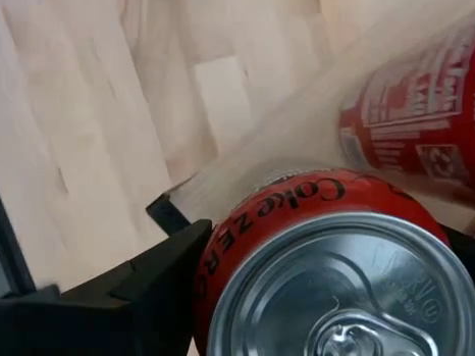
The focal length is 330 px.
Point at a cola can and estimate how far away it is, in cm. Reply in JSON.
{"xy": [333, 277], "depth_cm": 6.6}
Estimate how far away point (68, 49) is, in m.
0.29
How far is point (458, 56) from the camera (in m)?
0.09
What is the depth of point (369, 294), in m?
0.07
